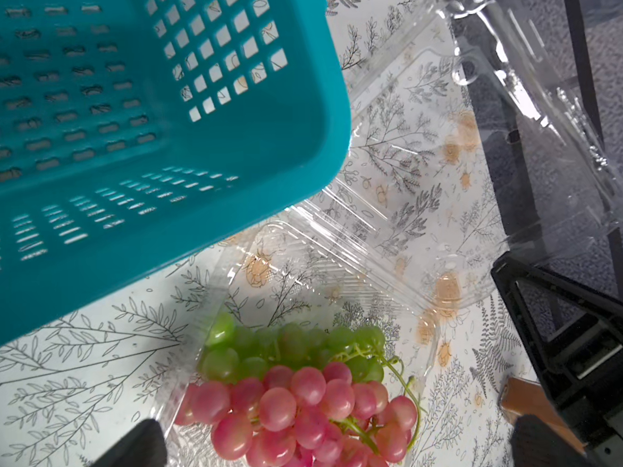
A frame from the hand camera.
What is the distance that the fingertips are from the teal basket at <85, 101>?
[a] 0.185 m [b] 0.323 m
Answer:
[a]
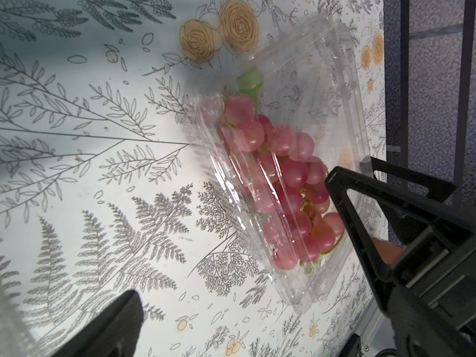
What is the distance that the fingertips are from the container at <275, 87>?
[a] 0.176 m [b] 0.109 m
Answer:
[a]
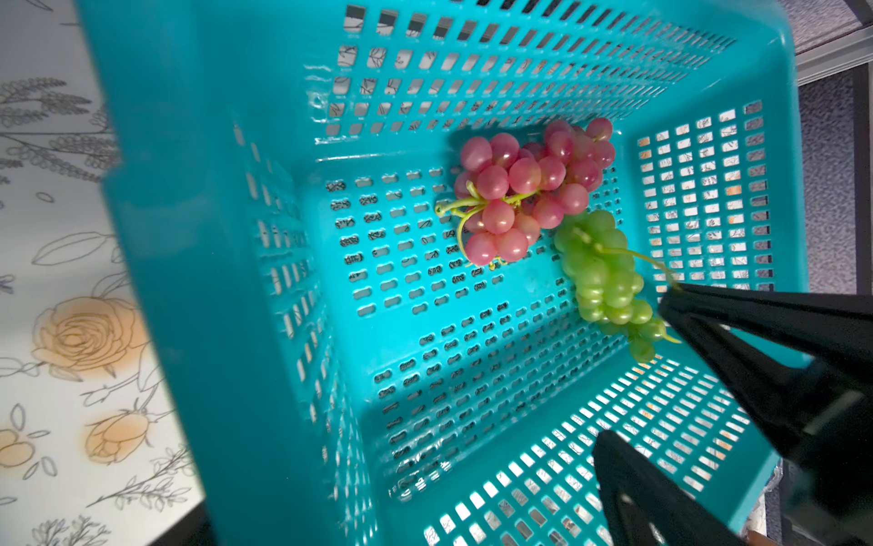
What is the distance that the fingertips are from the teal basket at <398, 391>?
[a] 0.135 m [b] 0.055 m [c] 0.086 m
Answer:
[c]
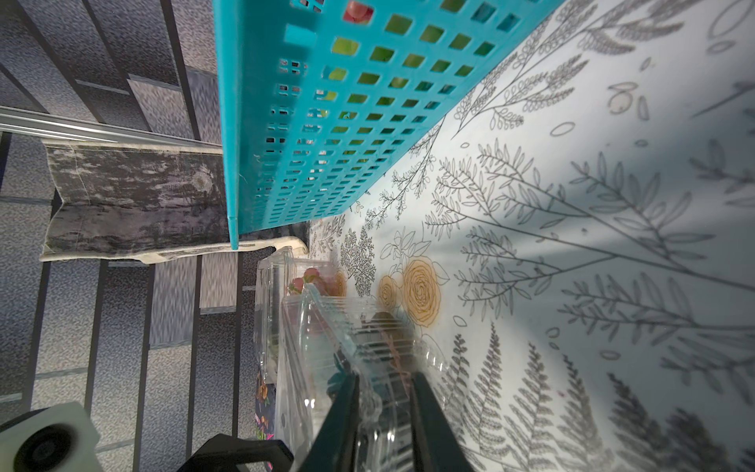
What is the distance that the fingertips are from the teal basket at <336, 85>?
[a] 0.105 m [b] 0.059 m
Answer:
[a]
